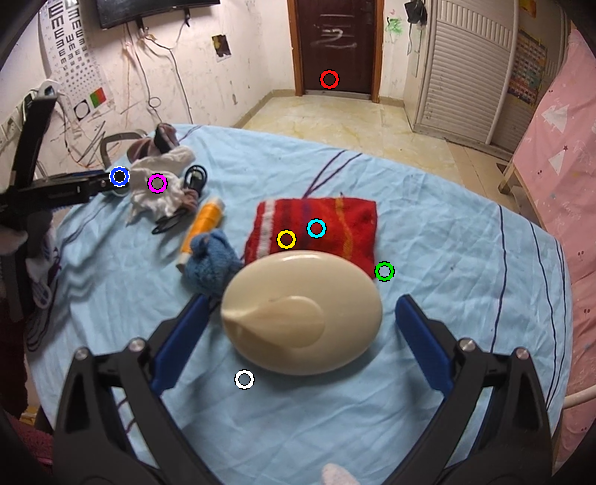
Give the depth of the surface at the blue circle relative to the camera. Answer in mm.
168 mm.
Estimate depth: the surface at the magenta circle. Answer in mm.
167 mm.
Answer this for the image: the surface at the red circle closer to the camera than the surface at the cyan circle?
Nope.
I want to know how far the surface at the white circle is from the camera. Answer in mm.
99 mm.
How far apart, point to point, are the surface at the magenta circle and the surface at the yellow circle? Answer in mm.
135 mm.
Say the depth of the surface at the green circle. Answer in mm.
132 mm.
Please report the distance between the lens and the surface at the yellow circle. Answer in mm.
118 mm.
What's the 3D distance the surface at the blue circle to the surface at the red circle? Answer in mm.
2504 mm.
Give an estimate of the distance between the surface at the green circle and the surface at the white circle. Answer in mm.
101 mm.
